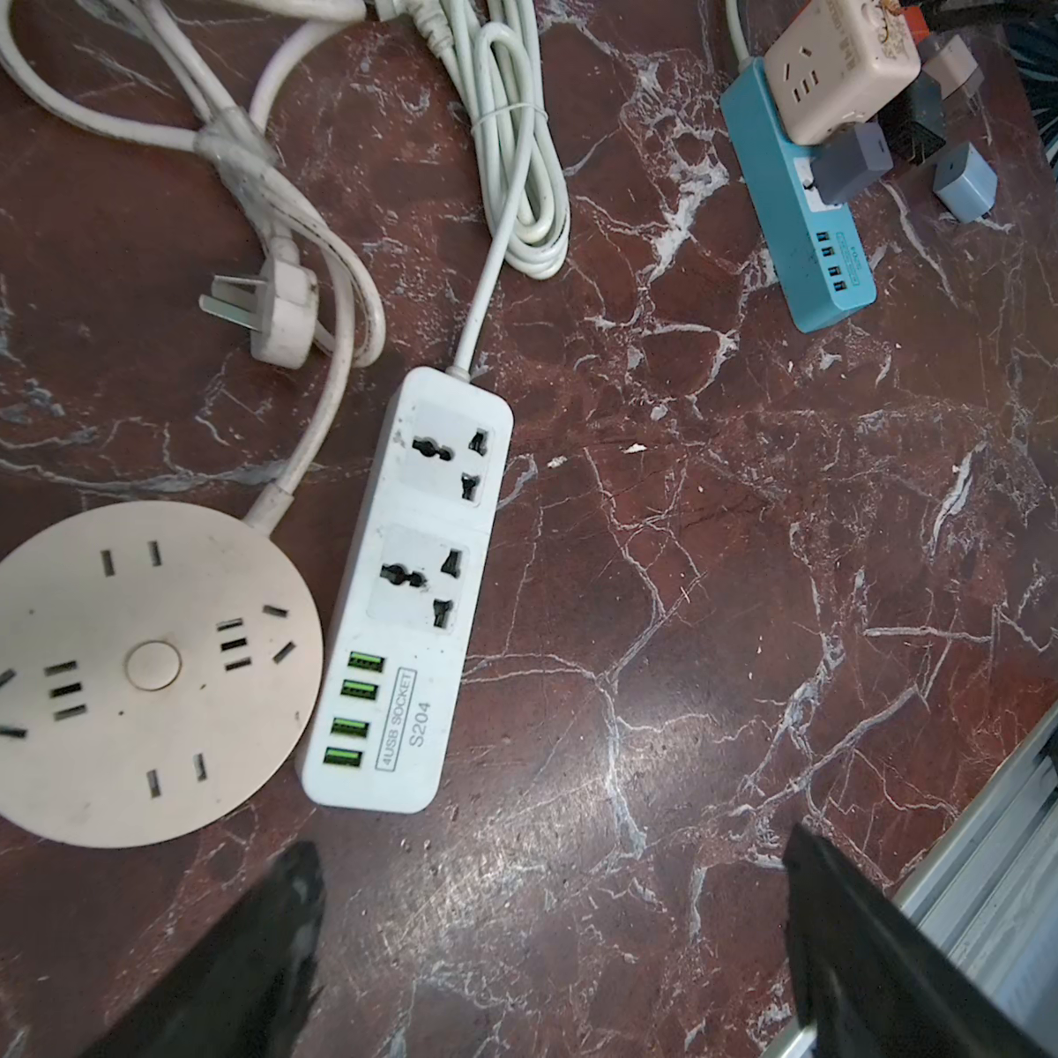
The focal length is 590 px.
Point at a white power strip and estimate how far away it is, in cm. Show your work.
Pixel: (374, 755)
Edge pixels: (344, 579), (475, 606)
Apparent span = √((475 - 344)² + (606 - 579)²) = 134 px
True span ≈ 5.1 cm
Distance = focal length × true span / apparent span = 590 × 5.1 / 134 = 22.5 cm
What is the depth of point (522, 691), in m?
0.274
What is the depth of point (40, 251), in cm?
21.4
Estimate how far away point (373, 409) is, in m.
0.262
